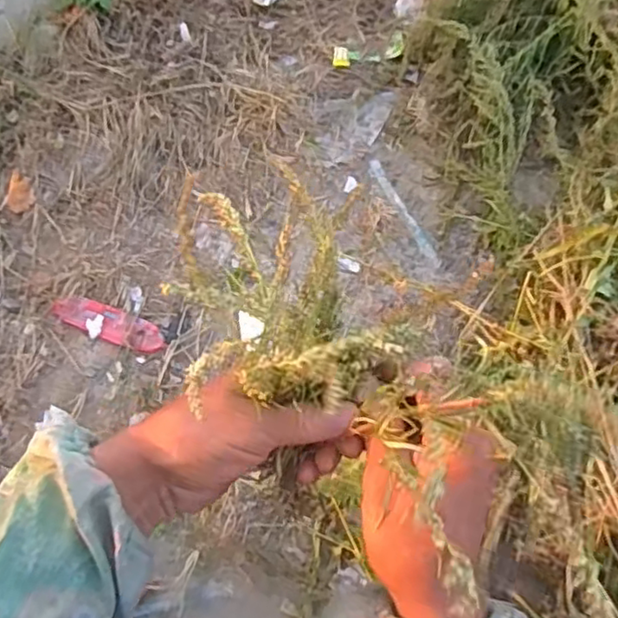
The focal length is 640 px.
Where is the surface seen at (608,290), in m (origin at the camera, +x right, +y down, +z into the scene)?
(0.377, -0.025, 0.881)

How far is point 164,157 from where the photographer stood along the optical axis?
3.553 feet

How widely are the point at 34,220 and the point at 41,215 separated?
0.047 ft

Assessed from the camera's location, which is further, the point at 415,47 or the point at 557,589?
the point at 415,47

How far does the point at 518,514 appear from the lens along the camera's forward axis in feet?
2.99

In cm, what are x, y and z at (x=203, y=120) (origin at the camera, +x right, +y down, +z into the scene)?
(-19.0, -33.4, 111.0)

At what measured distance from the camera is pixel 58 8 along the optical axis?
3.524ft

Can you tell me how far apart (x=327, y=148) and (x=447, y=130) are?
0.21 m

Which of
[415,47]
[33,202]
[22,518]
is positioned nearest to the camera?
[22,518]

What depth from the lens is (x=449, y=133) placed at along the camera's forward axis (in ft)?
3.81

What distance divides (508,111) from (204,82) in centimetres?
51.5

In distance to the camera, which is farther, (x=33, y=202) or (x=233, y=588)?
(x=33, y=202)

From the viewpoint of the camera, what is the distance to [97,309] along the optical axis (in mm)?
973

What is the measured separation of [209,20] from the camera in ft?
3.81

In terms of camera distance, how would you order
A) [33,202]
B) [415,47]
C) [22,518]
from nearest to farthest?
[22,518] → [33,202] → [415,47]

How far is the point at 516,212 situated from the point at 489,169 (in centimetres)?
9.9

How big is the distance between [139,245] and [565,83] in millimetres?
818

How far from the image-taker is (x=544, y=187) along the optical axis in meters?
1.16

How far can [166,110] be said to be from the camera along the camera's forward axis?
1096 mm

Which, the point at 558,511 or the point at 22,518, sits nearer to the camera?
the point at 22,518

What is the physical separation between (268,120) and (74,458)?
2.912 ft

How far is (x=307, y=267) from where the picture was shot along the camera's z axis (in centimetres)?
105.6

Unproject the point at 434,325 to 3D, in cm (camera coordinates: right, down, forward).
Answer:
(19.2, 2.6, 104.9)
